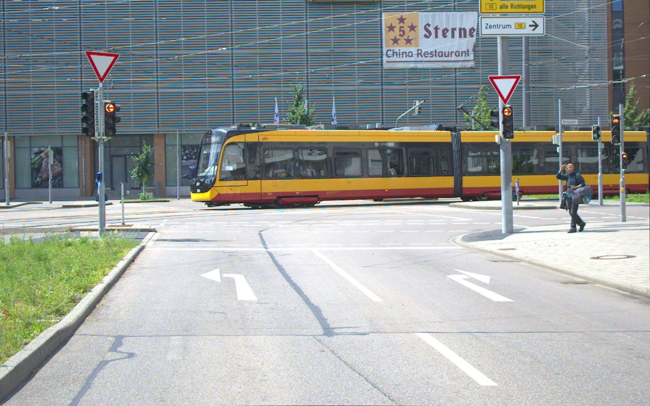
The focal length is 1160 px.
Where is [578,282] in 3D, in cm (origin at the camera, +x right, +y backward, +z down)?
(381, -1730, 124)

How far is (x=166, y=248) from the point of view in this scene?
2385 centimetres

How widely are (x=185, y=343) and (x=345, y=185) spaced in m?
39.8

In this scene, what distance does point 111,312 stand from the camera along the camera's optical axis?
42.7ft

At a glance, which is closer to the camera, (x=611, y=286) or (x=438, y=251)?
(x=611, y=286)

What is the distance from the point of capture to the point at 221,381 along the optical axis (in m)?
8.74

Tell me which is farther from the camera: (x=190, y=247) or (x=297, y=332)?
(x=190, y=247)

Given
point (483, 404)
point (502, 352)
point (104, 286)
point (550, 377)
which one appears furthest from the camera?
point (104, 286)

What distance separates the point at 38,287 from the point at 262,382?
6.57 meters

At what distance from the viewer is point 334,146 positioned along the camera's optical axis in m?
49.9

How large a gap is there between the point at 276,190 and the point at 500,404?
134 feet

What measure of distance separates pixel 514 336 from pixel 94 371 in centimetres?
438

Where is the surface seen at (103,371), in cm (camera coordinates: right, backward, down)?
(-175, -927, 137)

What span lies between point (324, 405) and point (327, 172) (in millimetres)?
41959

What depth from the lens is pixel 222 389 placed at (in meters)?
8.35

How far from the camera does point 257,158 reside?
48629mm

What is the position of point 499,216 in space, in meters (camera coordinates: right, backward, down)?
(5.85, -38.36, 0.56)

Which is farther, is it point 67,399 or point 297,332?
point 297,332

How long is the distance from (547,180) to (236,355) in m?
47.0

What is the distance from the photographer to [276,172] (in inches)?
1917

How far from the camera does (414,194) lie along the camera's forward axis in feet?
172

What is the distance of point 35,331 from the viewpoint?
1035cm

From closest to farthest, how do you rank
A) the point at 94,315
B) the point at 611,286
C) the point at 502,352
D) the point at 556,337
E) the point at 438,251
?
the point at 502,352, the point at 556,337, the point at 94,315, the point at 611,286, the point at 438,251
